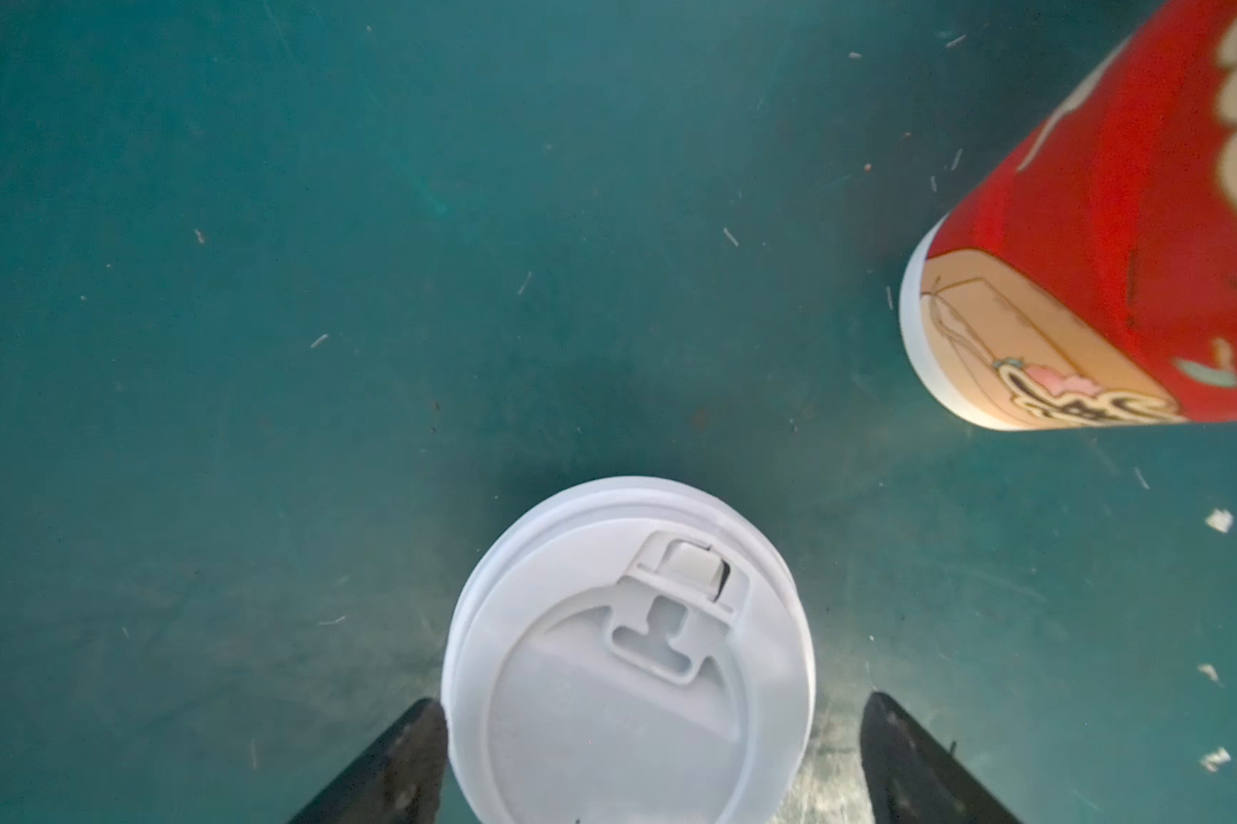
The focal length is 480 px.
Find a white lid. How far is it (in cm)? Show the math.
Location: (570, 708)
Opposite edges: (446, 649), (813, 649)
Size in pixels = 813 − 446 = 367 px
Actual size ≈ 8.2 cm
Depth = focal length × actual size / size in pixels = 480 × 8.2 / 367 = 10.7 cm
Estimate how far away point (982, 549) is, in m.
0.126
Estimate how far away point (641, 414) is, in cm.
12.4
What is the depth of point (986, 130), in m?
0.132
